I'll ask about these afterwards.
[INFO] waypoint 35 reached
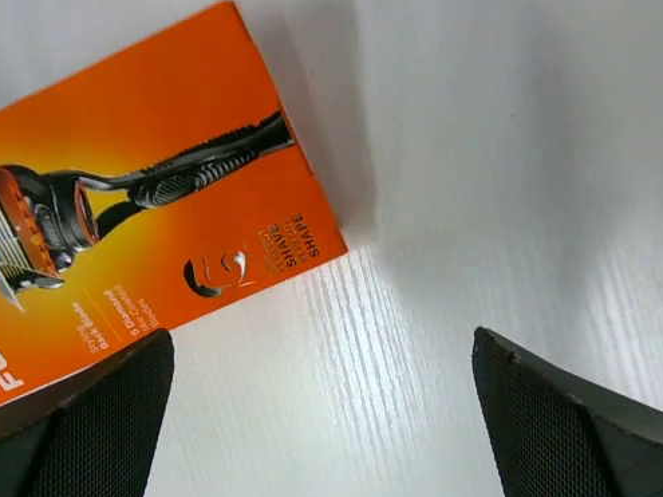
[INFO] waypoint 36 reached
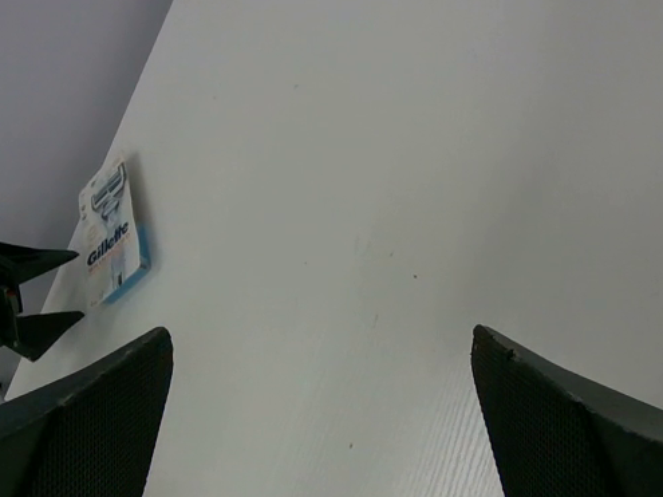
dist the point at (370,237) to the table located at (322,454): 178 mm.
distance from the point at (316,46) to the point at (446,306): 320 mm.
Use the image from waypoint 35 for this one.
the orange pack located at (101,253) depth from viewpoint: 196 mm.
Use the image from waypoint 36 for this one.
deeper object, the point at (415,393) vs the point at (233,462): The point at (233,462).
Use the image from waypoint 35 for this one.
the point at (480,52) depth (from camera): 196 mm.
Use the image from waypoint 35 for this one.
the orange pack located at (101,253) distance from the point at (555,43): 182 mm.
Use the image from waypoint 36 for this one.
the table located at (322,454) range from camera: 402 mm.
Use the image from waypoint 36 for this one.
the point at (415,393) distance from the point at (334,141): 245 mm.
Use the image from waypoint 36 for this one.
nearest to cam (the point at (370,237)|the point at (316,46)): The point at (370,237).
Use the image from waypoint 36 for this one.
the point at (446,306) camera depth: 381 mm.
